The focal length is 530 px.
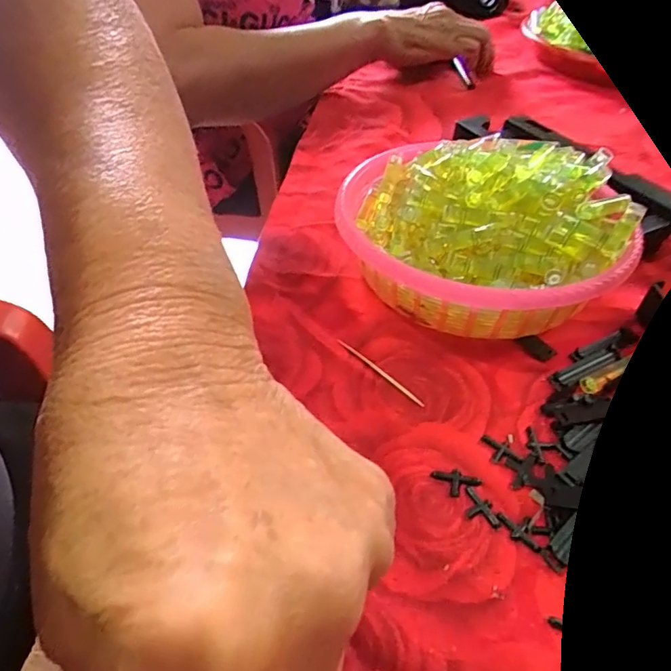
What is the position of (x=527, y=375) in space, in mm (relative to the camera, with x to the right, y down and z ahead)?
(103, 22, 285)

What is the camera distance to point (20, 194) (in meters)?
1.599

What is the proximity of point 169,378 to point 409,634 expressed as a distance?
0.139m

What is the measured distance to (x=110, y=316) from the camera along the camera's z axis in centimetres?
12.7

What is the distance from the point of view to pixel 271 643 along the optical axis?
0.307 ft

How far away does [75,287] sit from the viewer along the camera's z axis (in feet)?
0.432

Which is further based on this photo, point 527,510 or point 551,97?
point 551,97

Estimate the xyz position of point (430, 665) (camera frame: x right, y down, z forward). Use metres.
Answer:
(0.034, 0.117, 0.188)

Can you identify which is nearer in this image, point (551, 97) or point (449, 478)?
point (449, 478)

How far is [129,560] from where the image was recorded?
9.9 centimetres

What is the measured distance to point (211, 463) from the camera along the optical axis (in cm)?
11.2

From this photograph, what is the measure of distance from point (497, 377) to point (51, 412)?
0.720 feet

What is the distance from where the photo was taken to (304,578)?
101mm

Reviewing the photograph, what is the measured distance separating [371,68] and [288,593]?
0.588 meters

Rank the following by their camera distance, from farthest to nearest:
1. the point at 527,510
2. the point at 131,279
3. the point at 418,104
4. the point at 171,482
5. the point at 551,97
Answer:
the point at 551,97
the point at 418,104
the point at 527,510
the point at 131,279
the point at 171,482

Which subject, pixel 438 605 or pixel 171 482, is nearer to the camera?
pixel 171 482

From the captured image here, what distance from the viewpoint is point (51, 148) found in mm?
156

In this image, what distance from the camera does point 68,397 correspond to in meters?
0.120

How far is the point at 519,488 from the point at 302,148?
1.126 feet

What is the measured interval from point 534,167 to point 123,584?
1.036 ft

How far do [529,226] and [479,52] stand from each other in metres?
0.369

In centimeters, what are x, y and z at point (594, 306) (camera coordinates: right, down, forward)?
(15.8, -1.8, 32.3)

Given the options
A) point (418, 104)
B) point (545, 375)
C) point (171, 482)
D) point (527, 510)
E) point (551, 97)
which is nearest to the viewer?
point (171, 482)
